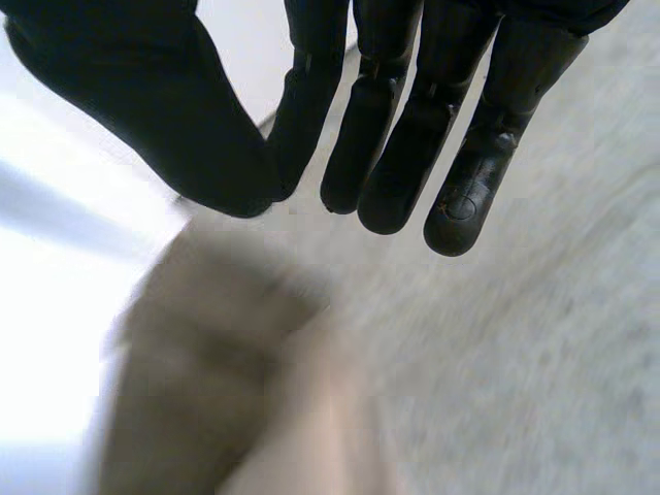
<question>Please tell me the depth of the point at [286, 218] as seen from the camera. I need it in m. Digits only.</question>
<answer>0.776</answer>
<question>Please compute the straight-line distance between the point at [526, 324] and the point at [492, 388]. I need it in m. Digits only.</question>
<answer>0.101</answer>
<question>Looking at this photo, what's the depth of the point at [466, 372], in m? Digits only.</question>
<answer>0.574</answer>
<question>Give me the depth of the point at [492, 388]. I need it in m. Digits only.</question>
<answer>0.556</answer>
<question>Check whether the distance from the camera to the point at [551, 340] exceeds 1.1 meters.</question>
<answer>no</answer>
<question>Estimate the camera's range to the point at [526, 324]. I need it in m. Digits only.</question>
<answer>0.565</answer>
